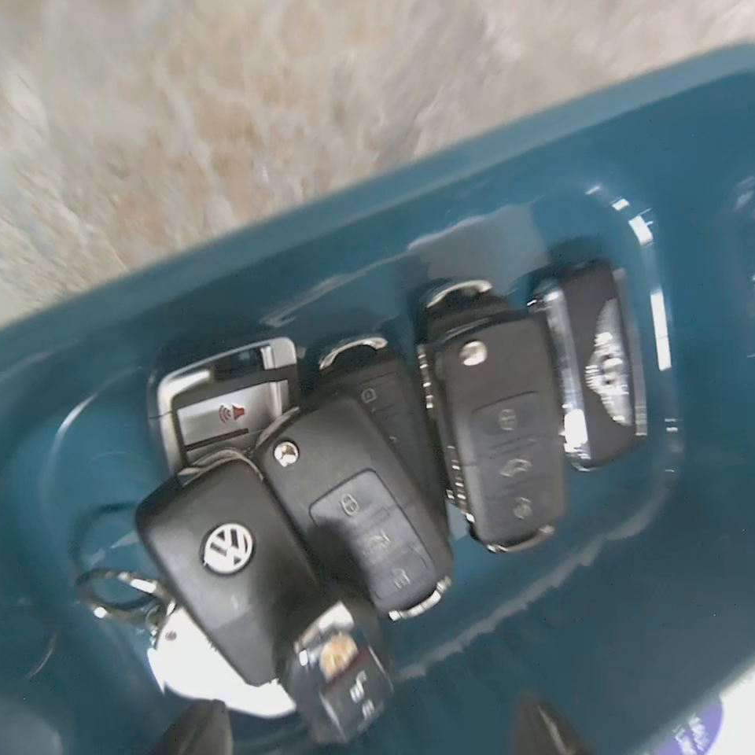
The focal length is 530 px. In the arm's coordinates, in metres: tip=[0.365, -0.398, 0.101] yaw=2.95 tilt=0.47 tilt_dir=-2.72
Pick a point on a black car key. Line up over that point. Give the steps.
Black car key: pixel (360, 512)
Where the gripper would land: (312, 604)
Offset right in the picture ≈ 0.013 m
Offset up in the picture ≈ 0.020 m
Picture right, in the arm's axes = (cos(yaw), sin(yaw)) = (cos(2.95), sin(2.95)) = (-0.982, 0.190)
Picture up, in the arm's axes = (-sin(yaw), cos(yaw)) = (-0.190, -0.982)
Move = offset right × picture right + offset up × picture up = 0.013 × (-0.982, 0.190) + 0.020 × (-0.190, -0.982) = (-0.017, -0.017) m
Goal = tip + move = (0.365, -0.398) + (-0.017, -0.017) = (0.348, -0.415) m
Distance to move = √((-0.017)² + (-0.017)²) = 0.024 m
Already lined up (within 0.02 m)? 0.024 ≥ 0.02, so no
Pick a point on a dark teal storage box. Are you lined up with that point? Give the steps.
Dark teal storage box: pixel (690, 174)
Where the gripper would land: (312, 604)
Offset right in the picture ≈ 0.125 m
Offset up in the picture ≈ 0.105 m
Picture right, in the arm's axes = (cos(yaw), sin(yaw)) = (cos(2.95), sin(2.95)) = (-0.982, 0.190)
Picture up, in the arm's axes = (-sin(yaw), cos(yaw)) = (-0.190, -0.982)
Move = offset right × picture right + offset up × picture up = 0.125 × (-0.982, 0.190) + 0.105 × (-0.190, -0.982) = (-0.143, -0.079) m
Goal = tip + move = (0.365, -0.398) + (-0.143, -0.079) = (0.222, -0.477) m
Distance to move = √((-0.143)² + (-0.079)²) = 0.163 m
Lined up (within 0.02 m)? 0.163 ≥ 0.02, so no
